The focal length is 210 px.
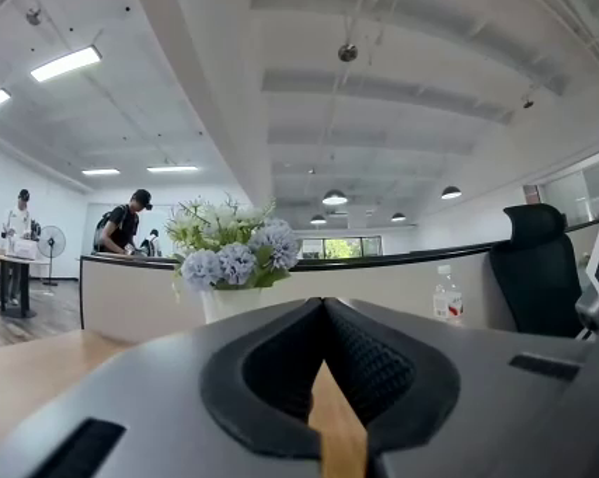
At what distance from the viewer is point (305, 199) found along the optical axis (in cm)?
617.3

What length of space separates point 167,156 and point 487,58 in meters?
6.305

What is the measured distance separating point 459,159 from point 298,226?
4849mm

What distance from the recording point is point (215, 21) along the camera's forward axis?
0.935 m

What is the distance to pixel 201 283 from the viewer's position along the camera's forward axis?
0.650ft

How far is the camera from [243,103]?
81.04 inches

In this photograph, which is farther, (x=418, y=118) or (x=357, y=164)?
(x=357, y=164)

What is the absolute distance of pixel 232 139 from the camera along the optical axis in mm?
1913

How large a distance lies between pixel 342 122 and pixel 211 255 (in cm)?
401.0

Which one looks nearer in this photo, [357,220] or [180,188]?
[180,188]

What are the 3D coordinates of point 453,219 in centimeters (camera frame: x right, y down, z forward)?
(417.4, -38.7, 489.7)

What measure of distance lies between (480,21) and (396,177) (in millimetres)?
4157

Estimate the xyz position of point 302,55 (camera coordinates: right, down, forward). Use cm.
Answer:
(-1.9, -241.4, 215.8)

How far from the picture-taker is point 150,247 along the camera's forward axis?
3.643m

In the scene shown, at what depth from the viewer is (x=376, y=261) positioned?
0.615 meters

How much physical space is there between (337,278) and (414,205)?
6247mm

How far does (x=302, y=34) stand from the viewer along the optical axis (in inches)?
71.66

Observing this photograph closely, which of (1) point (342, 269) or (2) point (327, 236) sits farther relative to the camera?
(2) point (327, 236)

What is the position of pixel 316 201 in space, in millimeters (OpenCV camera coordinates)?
(492, -1118, 6204)

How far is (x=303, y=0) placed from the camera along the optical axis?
1.364m

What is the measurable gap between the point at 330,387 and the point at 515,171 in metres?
5.496

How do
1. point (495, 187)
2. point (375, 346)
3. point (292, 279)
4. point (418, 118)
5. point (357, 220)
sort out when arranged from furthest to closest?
point (357, 220), point (495, 187), point (418, 118), point (292, 279), point (375, 346)

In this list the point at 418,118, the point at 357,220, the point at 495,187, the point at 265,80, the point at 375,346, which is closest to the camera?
the point at 375,346
